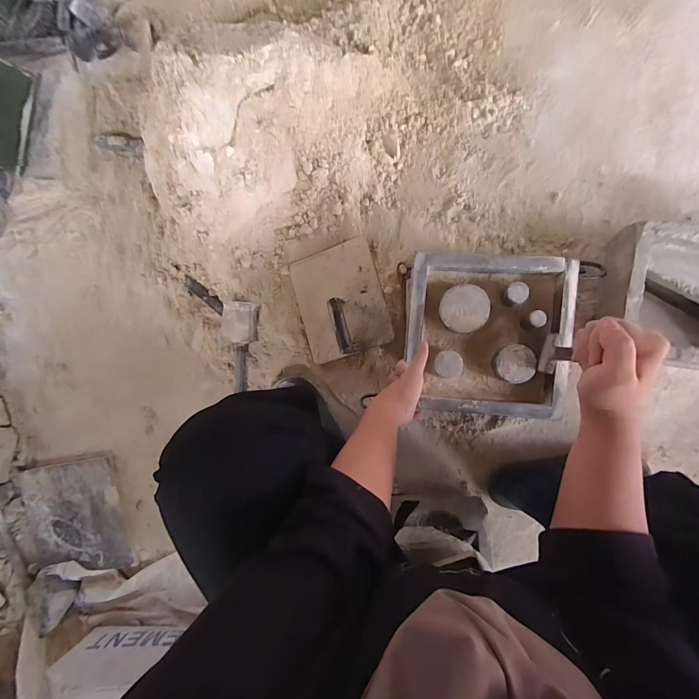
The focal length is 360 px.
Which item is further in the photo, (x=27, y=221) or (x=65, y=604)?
(x=27, y=221)

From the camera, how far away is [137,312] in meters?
0.766

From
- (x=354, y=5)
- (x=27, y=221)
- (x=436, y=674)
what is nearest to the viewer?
(x=436, y=674)

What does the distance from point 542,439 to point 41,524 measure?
41.52 inches

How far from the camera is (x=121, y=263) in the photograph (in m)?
0.781

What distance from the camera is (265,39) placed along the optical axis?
22.99 inches

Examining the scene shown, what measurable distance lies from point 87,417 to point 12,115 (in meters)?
0.629

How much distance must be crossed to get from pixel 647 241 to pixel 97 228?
100.8cm

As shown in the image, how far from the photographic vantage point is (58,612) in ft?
2.360

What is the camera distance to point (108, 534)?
29.53 inches

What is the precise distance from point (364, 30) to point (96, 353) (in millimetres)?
804

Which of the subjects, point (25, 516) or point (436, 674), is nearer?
point (436, 674)

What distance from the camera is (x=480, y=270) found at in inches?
21.72

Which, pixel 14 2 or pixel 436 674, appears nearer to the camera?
pixel 436 674

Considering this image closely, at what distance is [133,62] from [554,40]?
2.597 feet

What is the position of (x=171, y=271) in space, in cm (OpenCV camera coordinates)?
(-35.0, -15.2, 72.3)

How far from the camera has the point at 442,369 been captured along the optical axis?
1.793ft

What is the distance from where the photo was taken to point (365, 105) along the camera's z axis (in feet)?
2.169

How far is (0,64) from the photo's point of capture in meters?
0.724

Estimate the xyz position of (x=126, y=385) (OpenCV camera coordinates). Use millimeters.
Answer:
(-470, 79, 763)

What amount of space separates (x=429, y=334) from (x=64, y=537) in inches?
34.97

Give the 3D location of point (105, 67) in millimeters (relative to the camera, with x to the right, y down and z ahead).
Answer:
(-484, -558, 757)

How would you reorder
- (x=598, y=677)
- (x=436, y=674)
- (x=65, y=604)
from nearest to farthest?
(x=436, y=674) → (x=598, y=677) → (x=65, y=604)
